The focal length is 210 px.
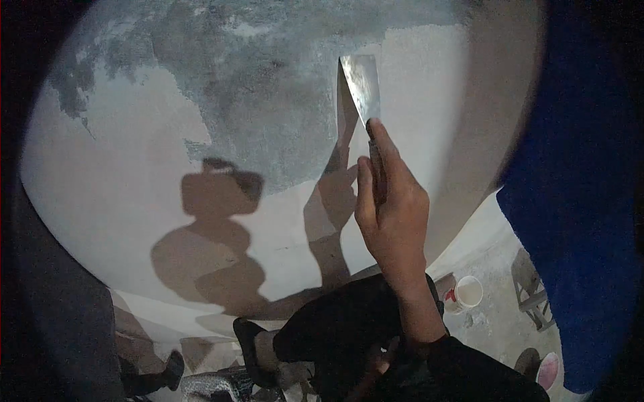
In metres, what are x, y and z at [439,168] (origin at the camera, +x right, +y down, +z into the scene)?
(0.192, -0.075, 0.335)

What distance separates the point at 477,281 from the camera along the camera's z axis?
86.4cm

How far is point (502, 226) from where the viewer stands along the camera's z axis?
3.330 feet

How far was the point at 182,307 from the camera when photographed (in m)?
0.417

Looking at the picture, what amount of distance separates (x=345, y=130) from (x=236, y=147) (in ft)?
0.408

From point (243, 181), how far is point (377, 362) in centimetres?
47.4

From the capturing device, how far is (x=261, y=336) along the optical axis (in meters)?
0.451

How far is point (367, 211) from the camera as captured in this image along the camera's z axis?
188mm

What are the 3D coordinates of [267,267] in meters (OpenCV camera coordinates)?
(-0.130, 0.115, 0.383)

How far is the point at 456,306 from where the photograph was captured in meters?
0.884

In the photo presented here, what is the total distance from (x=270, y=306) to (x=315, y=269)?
0.219m

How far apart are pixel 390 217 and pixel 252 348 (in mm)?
536

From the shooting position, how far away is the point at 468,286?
89.3 centimetres

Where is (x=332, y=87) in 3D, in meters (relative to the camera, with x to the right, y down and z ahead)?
(-0.001, -0.123, 0.182)

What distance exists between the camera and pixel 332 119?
210mm

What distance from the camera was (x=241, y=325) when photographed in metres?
0.526

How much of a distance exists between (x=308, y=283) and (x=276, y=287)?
81mm

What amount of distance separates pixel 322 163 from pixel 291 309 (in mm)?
470
